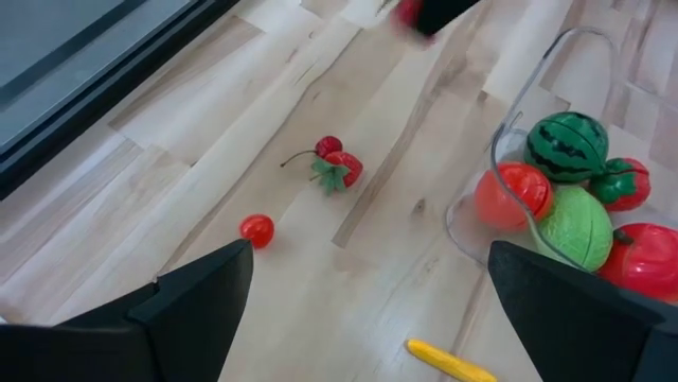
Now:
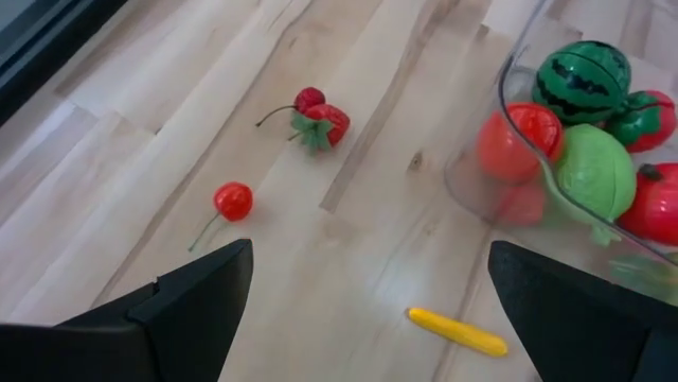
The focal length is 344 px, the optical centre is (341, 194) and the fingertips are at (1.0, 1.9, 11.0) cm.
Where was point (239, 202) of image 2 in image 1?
[262, 232]
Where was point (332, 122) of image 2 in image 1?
[348, 167]
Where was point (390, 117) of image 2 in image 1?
[398, 166]
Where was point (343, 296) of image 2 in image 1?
[348, 325]
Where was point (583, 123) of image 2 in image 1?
[568, 183]
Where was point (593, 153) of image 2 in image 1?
[575, 210]
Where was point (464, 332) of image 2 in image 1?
[457, 365]
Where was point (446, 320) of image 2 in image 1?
[441, 353]
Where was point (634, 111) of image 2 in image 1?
[612, 175]
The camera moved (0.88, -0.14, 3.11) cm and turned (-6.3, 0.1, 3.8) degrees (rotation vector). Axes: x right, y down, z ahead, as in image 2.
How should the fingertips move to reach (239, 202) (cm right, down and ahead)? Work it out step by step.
Same point in image 1: (262, 232)
Lens distortion: small
Without the rotation = (262, 232) rotated by (6.3, -0.1, -3.8) degrees = (263, 199)
Disparity in x = 263 - 239 = 24 px
Pixels from centre = 263 - 341 = -78 px
Depth = (focal length × move right - pixels from centre × move ahead) / disparity = (344 × 0.88 - (-78) × 3.11) / 24 = (302.72 - (-242.58)) / 24 = 545.3 / 24 = 22.7 cm
Right of the camera = (x - centre x) × depth / focal length = (239 - 341) × 22.7 / 344 = -6.7 cm
Down from the camera = (y - centre y) × depth / focal length = (202 - 194) × 22.7 / 344 = 0.5 cm
Offset = (right, down, depth) - fingertips = (-6.7, 0.5, 22.7) - (1.0, 1.9, 11.0) = (-7.7, -1.4, 11.7) cm
Between the fingers? no
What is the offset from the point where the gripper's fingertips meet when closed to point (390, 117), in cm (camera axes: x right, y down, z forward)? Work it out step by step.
Same point in image 1: (398, 166)
Lens distortion: small
Without the rotation = (398, 166) rotated by (6.3, -0.1, -3.8) degrees = (395, 124)
Disparity in y = 124 - 117 = 7 px, too small to triangulate
Depth by eye ≈ 27.1 cm
Right of the camera = (x - centre x) × depth / focal length = (390 - 341) × 27.1 / 344 = 3.9 cm
Down from the camera = (y - centre y) × depth / focal length = (117 - 194) × 27.1 / 344 = -6.1 cm
Offset = (right, down, depth) - fingertips = (3.9, -6.1, 27.1) - (1.0, 1.9, 11.0) = (2.9, -8.0, 16.1) cm
Between the fingers? no
